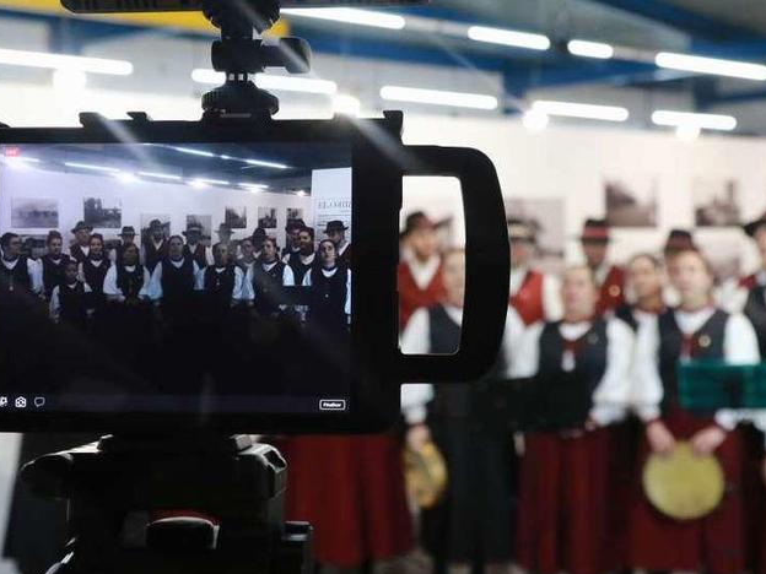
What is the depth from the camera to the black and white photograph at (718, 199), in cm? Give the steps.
Edge pixels: (693, 207), (741, 207)
True size across the line of sight ≈ 21.1 cm
Size in the image = 741 - 693 = 48 px
Focal length ≈ 1140 px
Depth = focal length * true size / size in the image = 1140 * 21.1 / 48 = 501.1 cm
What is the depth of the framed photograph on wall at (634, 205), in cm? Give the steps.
Edge pixels: (603, 202), (659, 202)
True size across the line of sight ≈ 24.3 cm
Size in the image = 659 - 603 = 56 px
Depth = focal length * true size / size in the image = 1140 * 24.3 / 56 = 494.7 cm
